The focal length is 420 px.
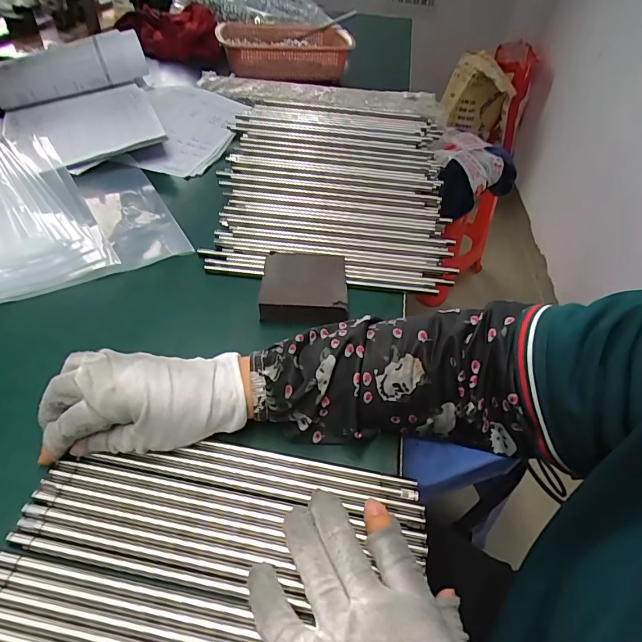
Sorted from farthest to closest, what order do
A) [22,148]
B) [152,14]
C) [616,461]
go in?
[152,14] > [22,148] > [616,461]

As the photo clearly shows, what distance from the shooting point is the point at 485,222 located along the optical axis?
156.2 centimetres

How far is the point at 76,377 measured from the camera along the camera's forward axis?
27.3cm

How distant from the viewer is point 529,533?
1.149 meters

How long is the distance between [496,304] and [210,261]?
0.289 metres

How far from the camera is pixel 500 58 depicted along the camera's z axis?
1854mm

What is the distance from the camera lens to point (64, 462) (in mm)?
280

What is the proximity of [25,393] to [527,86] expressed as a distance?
6.957 feet

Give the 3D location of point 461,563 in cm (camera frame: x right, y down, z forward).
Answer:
(14.7, 25.3, 43.8)

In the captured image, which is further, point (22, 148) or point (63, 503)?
point (22, 148)

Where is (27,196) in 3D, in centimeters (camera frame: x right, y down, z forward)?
(-34.7, -14.7, 49.6)

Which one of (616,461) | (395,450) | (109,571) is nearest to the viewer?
(616,461)

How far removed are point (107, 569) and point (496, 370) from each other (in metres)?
0.261

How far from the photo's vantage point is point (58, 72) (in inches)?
25.87

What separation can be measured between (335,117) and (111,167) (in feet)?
1.037

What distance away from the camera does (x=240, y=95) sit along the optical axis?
0.715 meters

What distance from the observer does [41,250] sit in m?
0.441

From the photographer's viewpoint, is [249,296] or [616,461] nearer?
[616,461]

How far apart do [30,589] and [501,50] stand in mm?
2305

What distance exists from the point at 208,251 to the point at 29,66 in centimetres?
48.5

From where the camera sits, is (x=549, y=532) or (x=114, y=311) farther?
(x=114, y=311)

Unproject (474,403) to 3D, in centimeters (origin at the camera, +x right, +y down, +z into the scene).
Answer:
(10.4, 5.6, 28.4)

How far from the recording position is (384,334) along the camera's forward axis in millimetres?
297
